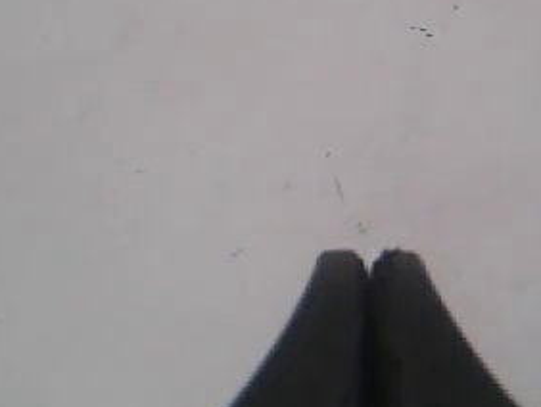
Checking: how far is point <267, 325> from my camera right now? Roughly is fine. It's roughly 26 centimeters from the lens.
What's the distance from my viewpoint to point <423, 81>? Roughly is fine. That's 30 centimeters.
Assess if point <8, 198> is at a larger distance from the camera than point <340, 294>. yep
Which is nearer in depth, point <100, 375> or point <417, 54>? That would be point <100, 375>.
